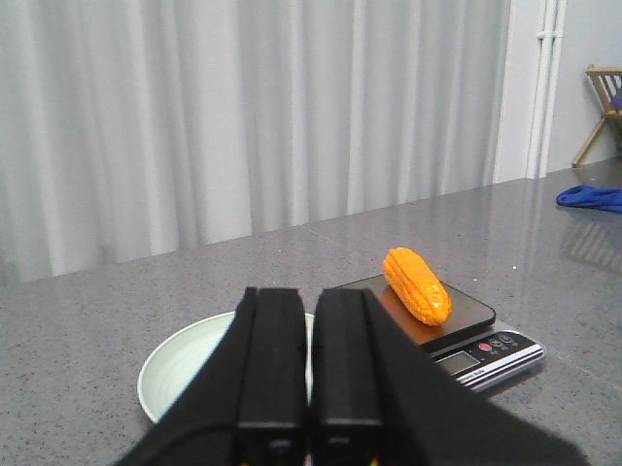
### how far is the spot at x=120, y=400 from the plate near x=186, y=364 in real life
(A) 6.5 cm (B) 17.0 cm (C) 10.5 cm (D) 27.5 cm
(A)

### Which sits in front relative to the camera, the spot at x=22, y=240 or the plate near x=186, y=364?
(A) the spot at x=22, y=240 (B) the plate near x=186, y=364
(B)

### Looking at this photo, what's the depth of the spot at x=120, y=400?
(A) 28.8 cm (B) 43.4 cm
(B)

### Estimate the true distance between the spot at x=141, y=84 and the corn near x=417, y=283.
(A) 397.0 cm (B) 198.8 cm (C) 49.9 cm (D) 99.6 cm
(C)

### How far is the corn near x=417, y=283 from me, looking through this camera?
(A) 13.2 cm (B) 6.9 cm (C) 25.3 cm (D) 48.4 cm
(D)

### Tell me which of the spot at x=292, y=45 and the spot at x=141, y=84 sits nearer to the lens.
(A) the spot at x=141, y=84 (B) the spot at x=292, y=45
(A)

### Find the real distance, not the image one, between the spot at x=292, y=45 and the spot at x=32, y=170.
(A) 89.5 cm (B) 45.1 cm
(B)

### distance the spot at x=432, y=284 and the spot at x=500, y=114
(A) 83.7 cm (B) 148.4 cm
(A)

